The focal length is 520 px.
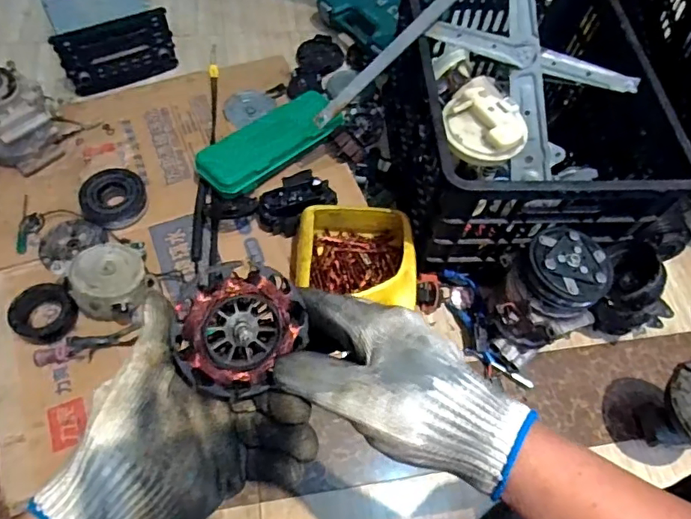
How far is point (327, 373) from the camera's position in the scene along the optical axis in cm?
28.6

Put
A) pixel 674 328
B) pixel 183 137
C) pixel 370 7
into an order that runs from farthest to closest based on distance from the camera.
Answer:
pixel 370 7, pixel 183 137, pixel 674 328

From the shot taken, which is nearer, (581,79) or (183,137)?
(581,79)

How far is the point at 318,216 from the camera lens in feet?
2.724

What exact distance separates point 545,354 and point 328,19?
2.750 feet

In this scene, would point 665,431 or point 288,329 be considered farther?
point 665,431

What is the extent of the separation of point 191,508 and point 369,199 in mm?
707

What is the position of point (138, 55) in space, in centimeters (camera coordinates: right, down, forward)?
(-41.2, -40.6, 103.5)

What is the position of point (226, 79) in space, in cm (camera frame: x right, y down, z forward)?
(-24.7, -37.4, 108.0)

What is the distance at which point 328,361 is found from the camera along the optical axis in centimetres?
29.2

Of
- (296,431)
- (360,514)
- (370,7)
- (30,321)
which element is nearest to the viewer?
(296,431)

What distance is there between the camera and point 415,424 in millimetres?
262

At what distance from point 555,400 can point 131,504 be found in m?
0.697

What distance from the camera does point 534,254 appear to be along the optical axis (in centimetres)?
69.1

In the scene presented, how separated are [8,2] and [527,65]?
3.782ft

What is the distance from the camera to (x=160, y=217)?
90.3 cm

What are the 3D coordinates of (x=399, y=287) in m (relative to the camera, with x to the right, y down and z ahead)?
(0.080, 0.042, 0.769)

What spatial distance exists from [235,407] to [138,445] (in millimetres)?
69

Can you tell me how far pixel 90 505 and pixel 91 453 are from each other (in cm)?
2.6

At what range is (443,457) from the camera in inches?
10.40

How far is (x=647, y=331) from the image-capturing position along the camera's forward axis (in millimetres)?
881

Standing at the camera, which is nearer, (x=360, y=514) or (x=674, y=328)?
(x=360, y=514)

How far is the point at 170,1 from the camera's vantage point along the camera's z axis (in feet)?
4.015
